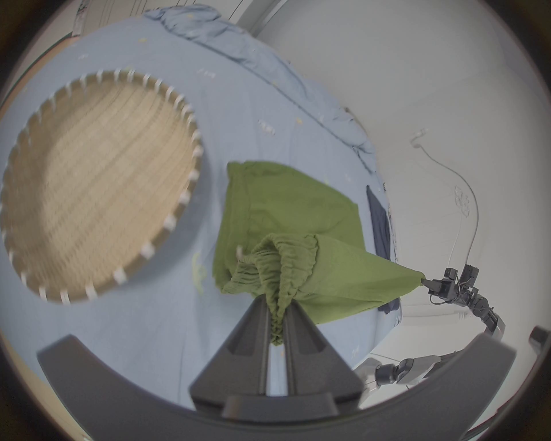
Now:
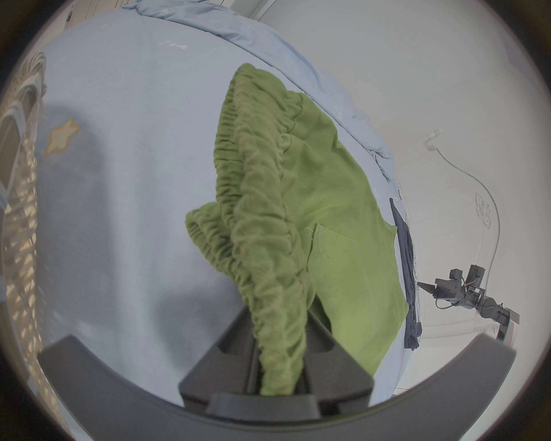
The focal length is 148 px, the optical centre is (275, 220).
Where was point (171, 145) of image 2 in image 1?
[221, 138]
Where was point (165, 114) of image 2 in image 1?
[216, 124]
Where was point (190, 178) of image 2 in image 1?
[229, 152]
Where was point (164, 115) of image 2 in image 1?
[215, 124]
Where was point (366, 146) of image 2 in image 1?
[347, 142]
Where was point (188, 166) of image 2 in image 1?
[229, 147]
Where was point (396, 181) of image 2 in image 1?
[383, 175]
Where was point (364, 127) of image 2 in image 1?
[345, 127]
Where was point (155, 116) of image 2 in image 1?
[212, 125]
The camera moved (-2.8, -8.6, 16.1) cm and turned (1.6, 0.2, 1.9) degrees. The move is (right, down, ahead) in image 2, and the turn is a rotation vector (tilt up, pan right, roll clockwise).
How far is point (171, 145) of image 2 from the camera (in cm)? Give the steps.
Match in image 1: (221, 138)
Lens distortion: too large to triangulate
Depth ≈ 9.1 cm
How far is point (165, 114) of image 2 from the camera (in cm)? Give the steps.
Match in image 1: (216, 124)
Lens distortion: too large to triangulate
Depth ≈ 9.1 cm
